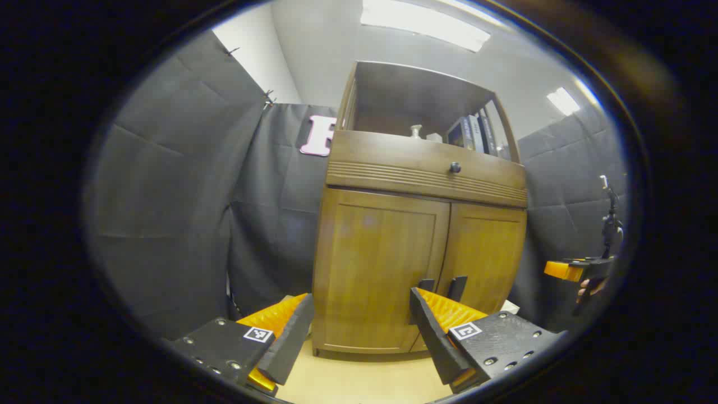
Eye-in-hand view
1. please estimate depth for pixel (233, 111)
Approx. 79.2 centimeters.
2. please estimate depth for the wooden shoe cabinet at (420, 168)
Approx. 36.1 centimeters.
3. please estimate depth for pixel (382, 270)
Approx. 33.4 centimeters.
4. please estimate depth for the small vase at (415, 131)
Approx. 60.1 centimeters.
